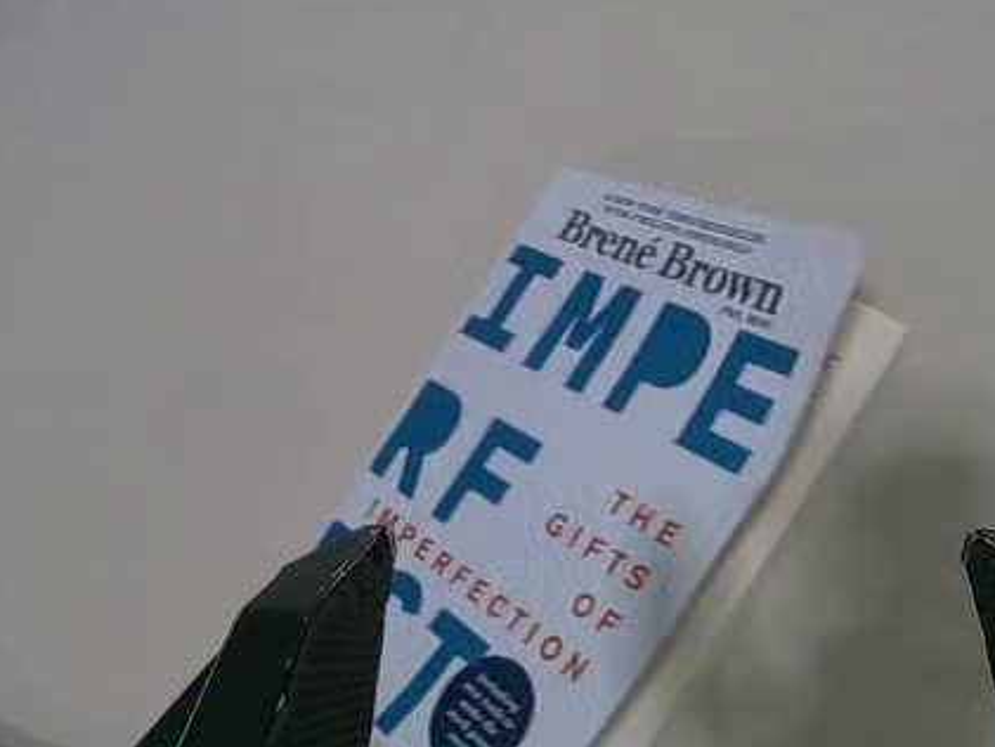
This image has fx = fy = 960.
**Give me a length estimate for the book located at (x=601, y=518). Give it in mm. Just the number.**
199

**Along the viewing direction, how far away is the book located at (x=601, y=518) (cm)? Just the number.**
28.0

